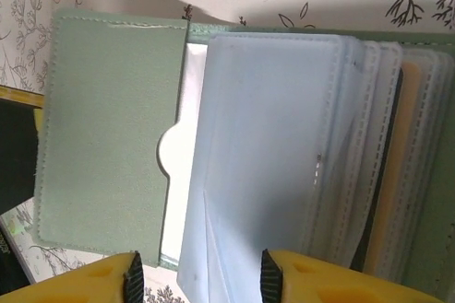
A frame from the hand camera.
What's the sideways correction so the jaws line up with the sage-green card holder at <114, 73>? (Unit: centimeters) Roughly 3.4 centimetres left.
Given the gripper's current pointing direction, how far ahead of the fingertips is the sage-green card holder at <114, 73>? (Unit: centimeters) Around 7.0 centimetres forward.
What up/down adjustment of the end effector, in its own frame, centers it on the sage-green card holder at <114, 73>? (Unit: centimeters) It's 3.2 centimetres up in the gripper's frame.
